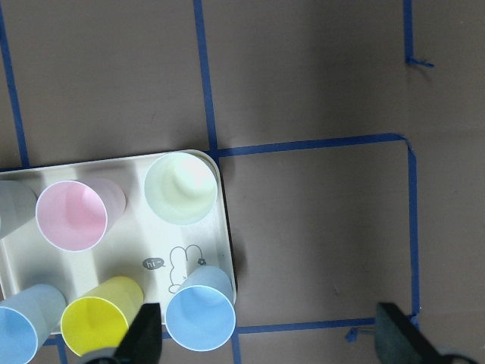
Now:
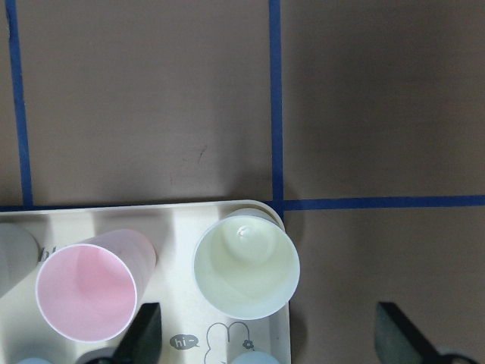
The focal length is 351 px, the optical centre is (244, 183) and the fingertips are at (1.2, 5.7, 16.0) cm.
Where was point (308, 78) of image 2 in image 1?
[227, 54]
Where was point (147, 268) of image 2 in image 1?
[116, 203]
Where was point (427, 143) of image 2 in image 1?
[320, 99]
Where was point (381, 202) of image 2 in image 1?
[290, 145]
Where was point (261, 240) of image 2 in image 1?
[200, 175]
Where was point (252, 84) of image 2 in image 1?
[186, 62]
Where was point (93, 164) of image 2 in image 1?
[72, 131]
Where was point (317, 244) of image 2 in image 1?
[246, 181]
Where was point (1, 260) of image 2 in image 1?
[11, 204]
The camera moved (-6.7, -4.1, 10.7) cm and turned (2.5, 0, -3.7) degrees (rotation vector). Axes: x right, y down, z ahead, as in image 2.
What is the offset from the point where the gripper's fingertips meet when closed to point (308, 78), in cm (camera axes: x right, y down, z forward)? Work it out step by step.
In image 1: (227, 54)
Lens distortion: small
Without the rotation = (227, 54) rotated by (-2.5, 0, 3.7) degrees = (235, 70)
Parallax in x = 235 - 308 = -73 px
Pixels from centre = 235 - 244 = -9 px
Depth = (focal length * move right - pixels from centre * move ahead) / parallax = (351 * (-6.7) - (-9) * 10.7) / (-73) = (-2351.7 - (-96.3)) / (-73) = -2255.4 / (-73) = 30.9 cm
Right of the camera = (x - centre x) * depth / focal length = (308 - 244) * 30.9 / 351 = 5.6 cm
Down from the camera = (y - centre y) * depth / focal length = (78 - 183) * 30.9 / 351 = -9.2 cm
Offset = (right, down, depth) - fingertips = (5.6, -9.2, 30.9) - (1.2, 5.7, 16.0) = (4.4, -14.9, 14.9) cm
Would the fingertips close on that exact spot? no
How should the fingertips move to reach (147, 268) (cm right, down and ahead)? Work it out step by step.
In image 1: (116, 203)
Lens distortion: small
Without the rotation = (116, 203) rotated by (-2.5, 0, 3.7) degrees = (114, 210)
Parallax in y = 210 - 268 = -58 px
Pixels from centre = 210 - 183 = 27 px
Depth = (focal length * move down - pixels from centre * move ahead) / parallax = (351 * (-4.1) - 27 * 10.7) / (-58) = (-1439.1 - 288.9) / (-58) = -1728 / (-58) = 29.8 cm
Right of the camera = (x - centre x) * depth / focal length = (147 - 244) * 29.8 / 351 = -8.2 cm
Down from the camera = (y - centre y) * depth / focal length = (268 - 183) * 29.8 / 351 = 7.2 cm
Offset = (right, down, depth) - fingertips = (-8.2, 7.2, 29.8) - (1.2, 5.7, 16.0) = (-9.4, 1.5, 13.8) cm
Would the fingertips close on that exact spot? no
